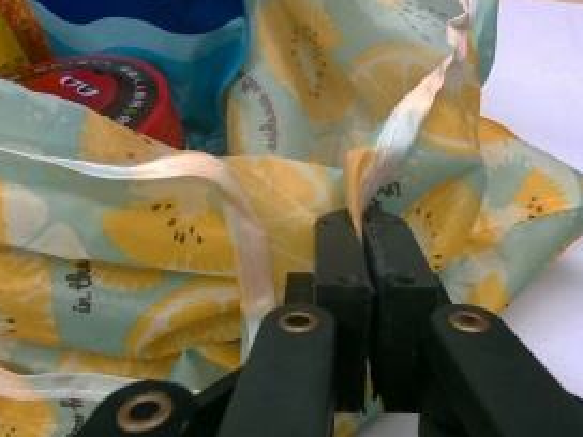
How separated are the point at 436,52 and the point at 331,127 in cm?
4.6

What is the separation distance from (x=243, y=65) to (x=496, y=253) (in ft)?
0.360

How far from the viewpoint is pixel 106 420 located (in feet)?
0.187

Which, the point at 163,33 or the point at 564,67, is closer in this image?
the point at 163,33

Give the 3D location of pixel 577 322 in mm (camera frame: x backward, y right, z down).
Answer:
(-164, 105, 38)

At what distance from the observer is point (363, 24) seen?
0.146m

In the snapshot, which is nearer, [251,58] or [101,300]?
[101,300]

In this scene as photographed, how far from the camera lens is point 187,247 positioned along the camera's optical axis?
9.6cm

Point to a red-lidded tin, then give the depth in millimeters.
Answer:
(103, 88), 137 millimeters

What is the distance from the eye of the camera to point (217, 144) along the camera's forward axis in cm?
18.3

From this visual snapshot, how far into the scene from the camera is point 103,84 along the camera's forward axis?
0.454ft

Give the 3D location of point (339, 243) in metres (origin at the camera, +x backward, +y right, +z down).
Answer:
(-0.091, 0.010, 0.005)

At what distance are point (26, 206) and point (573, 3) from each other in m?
0.390

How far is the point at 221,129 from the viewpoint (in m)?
0.179

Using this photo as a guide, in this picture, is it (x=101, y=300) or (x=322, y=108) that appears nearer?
(x=101, y=300)

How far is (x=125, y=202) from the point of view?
0.095 metres

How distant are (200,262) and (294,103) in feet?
0.274

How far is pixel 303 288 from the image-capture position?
90mm
